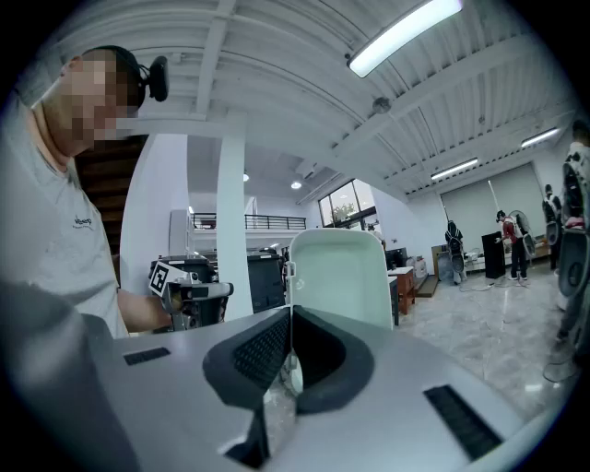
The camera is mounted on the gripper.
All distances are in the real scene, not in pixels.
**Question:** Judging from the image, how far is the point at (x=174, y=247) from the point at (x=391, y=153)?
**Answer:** About 13.1 feet, straight-line.

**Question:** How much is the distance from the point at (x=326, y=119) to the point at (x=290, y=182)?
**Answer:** Roughly 20.5 feet in a straight line.

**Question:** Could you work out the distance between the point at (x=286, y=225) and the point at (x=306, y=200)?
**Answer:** I'd say 6.6 feet.

